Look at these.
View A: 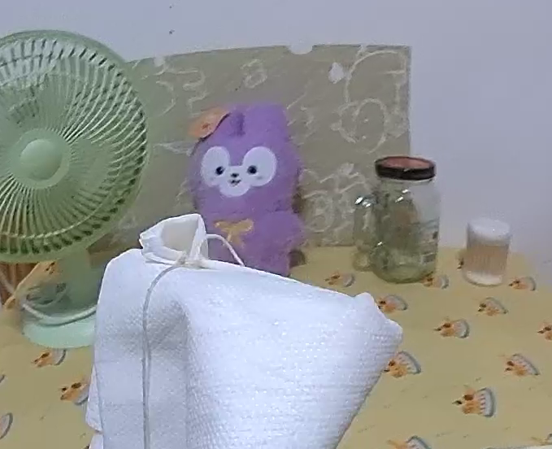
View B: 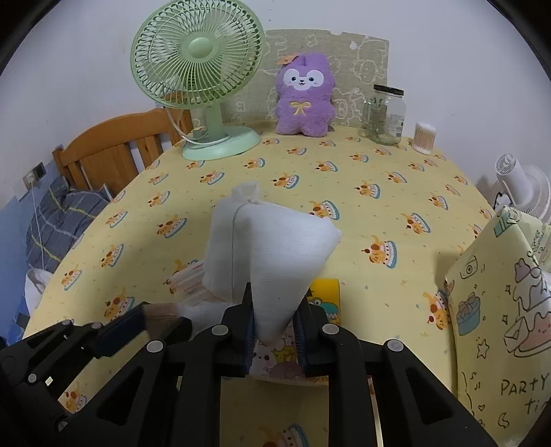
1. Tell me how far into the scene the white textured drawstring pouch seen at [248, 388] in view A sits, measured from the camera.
89 mm
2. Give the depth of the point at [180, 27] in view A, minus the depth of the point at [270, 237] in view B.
513 mm
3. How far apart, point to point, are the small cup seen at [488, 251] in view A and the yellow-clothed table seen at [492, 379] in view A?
205 mm
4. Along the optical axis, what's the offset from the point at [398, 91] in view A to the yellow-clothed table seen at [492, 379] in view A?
-230 mm
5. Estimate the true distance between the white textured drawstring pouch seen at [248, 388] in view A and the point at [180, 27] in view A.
608 mm
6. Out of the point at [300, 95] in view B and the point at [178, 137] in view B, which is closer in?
The point at [300, 95] in view B
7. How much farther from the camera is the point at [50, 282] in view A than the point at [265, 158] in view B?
201 mm
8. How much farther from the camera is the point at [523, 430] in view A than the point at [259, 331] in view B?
240 mm
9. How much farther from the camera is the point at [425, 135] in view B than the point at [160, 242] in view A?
228 mm
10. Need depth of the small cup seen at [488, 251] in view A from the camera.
562 mm
